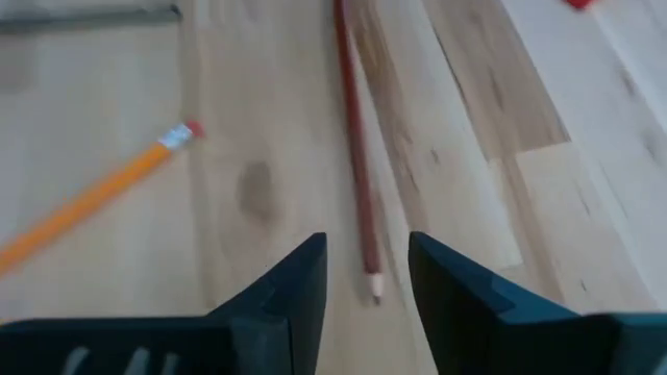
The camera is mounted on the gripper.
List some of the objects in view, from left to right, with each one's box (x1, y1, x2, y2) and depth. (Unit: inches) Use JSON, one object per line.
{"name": "orange pencil", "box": [0, 122, 202, 276], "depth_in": 6.1}
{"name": "red object", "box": [186, 121, 204, 138], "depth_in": 6.8}
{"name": "red object", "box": [334, 0, 381, 275], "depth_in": 6.4}

